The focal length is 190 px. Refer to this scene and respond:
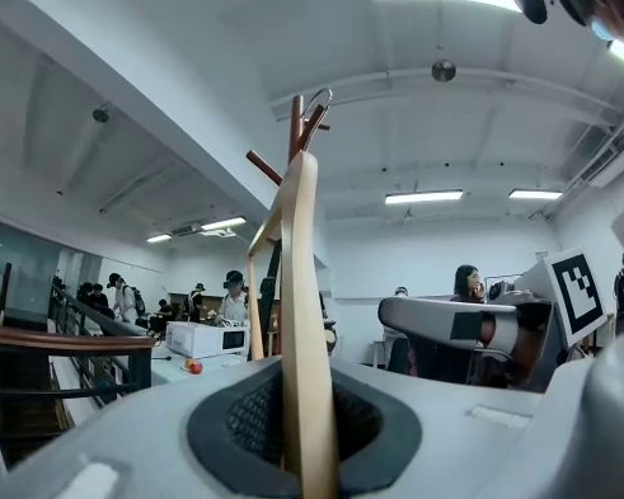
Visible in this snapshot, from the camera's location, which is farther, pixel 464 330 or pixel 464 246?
pixel 464 246

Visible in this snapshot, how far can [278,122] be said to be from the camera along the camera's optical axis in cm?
211.6

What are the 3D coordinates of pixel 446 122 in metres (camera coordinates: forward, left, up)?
(2.029, -1.774, 1.664)

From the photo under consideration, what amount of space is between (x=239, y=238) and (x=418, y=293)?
3992mm

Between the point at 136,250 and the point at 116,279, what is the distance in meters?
3.04

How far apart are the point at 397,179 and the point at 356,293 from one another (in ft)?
7.67

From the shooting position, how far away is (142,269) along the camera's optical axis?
458.6 centimetres

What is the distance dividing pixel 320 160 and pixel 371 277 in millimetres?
2493

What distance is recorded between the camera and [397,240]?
3993mm

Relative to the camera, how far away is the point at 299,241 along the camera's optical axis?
0.330ft

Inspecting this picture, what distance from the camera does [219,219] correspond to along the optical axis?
4.19m

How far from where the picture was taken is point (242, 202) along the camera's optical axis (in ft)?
5.46

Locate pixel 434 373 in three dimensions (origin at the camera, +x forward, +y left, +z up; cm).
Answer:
(14.5, -11.7, -11.3)

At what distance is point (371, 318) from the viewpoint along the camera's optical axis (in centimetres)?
376.7

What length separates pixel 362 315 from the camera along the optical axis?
3.83m

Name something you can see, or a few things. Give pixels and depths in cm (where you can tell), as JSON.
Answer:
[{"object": "hanger", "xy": [305, 359]}, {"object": "coat rack", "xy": [298, 132], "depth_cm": 37.6}]

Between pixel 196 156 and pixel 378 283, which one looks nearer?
pixel 196 156

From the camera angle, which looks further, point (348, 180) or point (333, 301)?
point (333, 301)
